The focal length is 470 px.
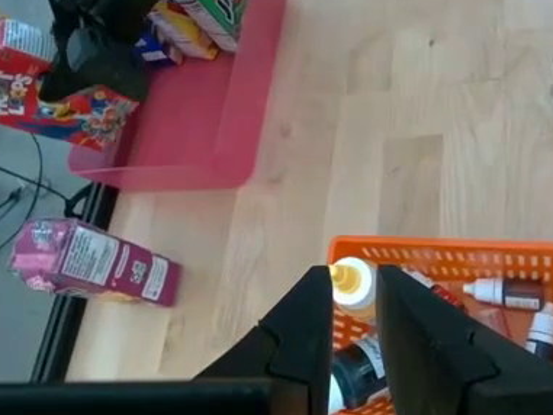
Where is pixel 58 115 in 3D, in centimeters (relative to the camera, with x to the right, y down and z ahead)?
(-18.0, -7.7, 40.0)

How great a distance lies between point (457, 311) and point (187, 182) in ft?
1.262

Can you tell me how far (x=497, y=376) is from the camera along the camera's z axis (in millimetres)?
58

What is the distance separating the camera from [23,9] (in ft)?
9.293

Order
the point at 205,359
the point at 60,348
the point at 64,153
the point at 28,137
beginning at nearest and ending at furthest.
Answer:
the point at 205,359 < the point at 60,348 < the point at 64,153 < the point at 28,137

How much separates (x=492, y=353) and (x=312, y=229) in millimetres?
330

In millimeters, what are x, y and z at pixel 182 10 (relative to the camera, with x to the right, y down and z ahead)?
(-93, -196, 469)

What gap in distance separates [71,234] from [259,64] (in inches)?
9.02

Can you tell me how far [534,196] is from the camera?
31.7cm

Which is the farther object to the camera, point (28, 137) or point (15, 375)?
point (28, 137)

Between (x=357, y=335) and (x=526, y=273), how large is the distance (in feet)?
0.385

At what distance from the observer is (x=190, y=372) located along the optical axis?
402mm

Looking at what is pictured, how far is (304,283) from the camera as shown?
0.307 feet

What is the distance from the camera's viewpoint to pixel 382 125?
397 millimetres

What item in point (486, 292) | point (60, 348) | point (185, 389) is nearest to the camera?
point (185, 389)

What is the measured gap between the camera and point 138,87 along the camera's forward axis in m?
0.343

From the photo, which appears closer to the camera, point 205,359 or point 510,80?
point 510,80

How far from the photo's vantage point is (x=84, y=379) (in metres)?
0.456

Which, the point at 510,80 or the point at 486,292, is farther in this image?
the point at 510,80

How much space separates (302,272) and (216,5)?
0.261 meters

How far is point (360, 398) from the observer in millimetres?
265

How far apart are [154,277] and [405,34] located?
0.312 m

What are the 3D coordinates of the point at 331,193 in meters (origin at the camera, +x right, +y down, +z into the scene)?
(0.047, -0.012, 0.397)
